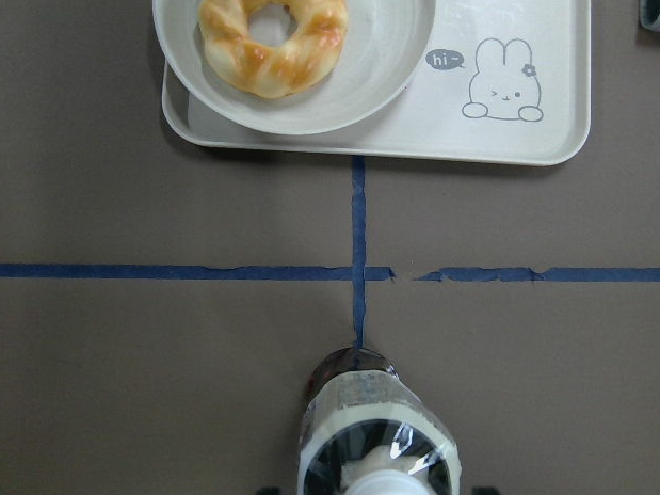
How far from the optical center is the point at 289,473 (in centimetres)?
34.7

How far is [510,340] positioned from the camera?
0.355 metres

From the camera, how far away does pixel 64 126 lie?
14.35 inches

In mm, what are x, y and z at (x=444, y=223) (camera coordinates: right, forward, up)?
(84, 361, 18)

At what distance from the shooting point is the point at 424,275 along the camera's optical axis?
0.358m

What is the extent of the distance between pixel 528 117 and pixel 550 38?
0.065 metres

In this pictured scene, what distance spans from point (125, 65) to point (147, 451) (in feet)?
0.923

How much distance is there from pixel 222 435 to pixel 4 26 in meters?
0.346

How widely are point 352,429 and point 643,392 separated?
0.281 metres

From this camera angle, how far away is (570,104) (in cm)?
36.8

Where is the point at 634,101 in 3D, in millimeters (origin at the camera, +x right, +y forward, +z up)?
(231, 370, 110)

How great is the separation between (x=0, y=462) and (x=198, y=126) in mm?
275

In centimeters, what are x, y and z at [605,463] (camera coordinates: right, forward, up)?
(19.5, 34.9, -15.4)

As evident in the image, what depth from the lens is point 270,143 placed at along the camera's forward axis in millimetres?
359

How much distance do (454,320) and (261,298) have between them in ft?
0.460

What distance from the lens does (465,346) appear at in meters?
0.355

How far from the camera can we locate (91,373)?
13.80 inches

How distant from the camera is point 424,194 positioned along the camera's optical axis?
1.191 ft
